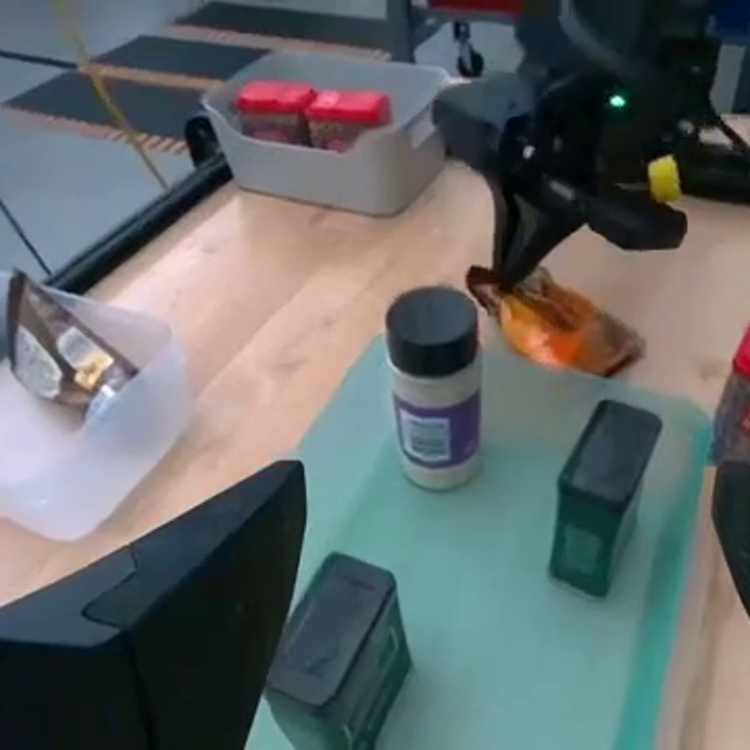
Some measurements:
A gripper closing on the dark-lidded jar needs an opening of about 44 mm.
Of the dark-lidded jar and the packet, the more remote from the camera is the packet.
